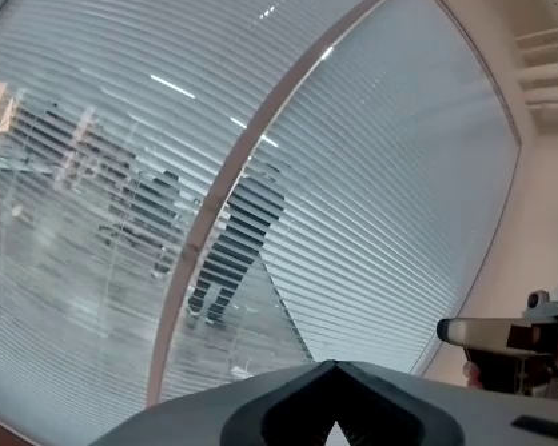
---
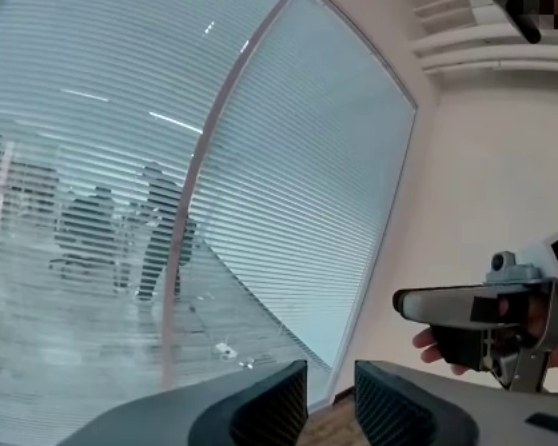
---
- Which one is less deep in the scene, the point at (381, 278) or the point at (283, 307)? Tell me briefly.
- The point at (283, 307) is nearer the lens.
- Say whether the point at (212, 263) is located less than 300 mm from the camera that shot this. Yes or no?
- no
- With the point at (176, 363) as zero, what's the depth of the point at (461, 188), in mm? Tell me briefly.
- Roughly 396 mm.
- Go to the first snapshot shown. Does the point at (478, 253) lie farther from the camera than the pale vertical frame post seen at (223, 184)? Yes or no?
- yes
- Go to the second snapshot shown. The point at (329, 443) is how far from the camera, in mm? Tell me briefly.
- It's roughly 767 mm from the lens.
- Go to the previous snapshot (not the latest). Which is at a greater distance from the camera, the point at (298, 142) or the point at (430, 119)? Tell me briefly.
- That's the point at (430, 119).
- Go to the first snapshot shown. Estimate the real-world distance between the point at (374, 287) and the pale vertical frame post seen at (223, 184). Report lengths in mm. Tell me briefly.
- That's roughly 484 mm.
